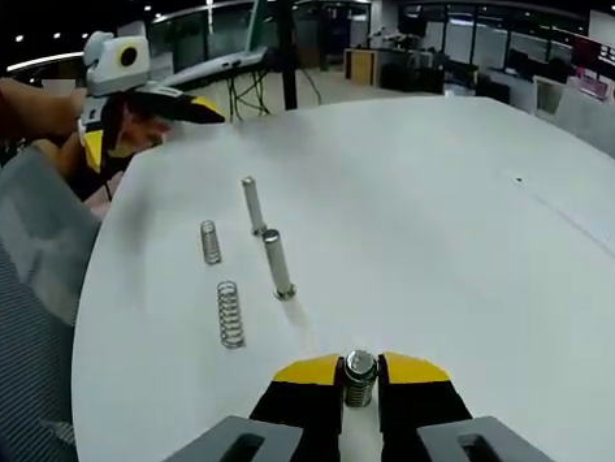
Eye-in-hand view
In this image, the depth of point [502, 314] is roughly 0.163m.
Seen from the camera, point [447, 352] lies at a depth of 0.151m.
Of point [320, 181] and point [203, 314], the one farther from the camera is point [320, 181].
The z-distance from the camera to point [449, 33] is 4.091m.
